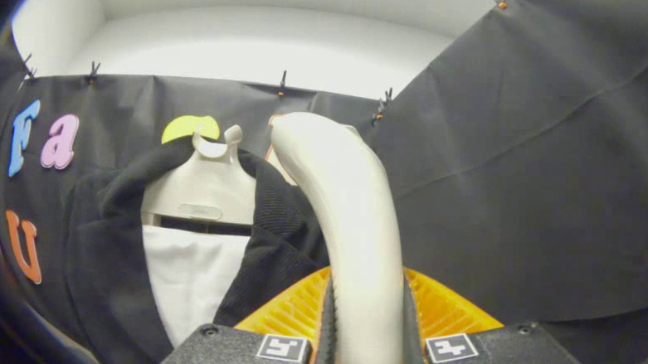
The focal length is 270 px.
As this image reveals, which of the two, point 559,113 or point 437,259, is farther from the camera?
point 437,259

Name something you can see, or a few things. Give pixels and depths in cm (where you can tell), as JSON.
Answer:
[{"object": "white shirt", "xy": [188, 279], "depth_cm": 21.3}, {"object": "cream-white garment steamer", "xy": [354, 238], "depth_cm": 11.6}, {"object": "black jacket", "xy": [101, 255]}, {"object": "pale mannequin-style hanger", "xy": [205, 185]}]

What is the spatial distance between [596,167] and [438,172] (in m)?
0.354

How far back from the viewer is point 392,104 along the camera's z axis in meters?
0.799

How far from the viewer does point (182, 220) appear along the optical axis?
251 millimetres

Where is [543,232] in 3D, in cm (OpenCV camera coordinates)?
(31.4, 9.6, 28.7)

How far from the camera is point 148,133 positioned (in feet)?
2.283

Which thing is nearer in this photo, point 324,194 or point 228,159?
point 324,194

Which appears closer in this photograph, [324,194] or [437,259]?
[324,194]

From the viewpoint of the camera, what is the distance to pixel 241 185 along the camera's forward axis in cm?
28.6

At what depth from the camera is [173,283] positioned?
0.681 ft

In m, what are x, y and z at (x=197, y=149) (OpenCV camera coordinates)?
(-0.151, -0.039, 0.287)

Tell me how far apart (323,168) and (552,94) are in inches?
15.19

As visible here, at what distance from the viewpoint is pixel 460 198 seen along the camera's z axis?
46.6 centimetres

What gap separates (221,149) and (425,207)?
1.532 feet

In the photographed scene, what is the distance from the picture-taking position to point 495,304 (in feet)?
1.134

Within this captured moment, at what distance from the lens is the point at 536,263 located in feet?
0.955

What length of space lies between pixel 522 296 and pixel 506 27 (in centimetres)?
56.4
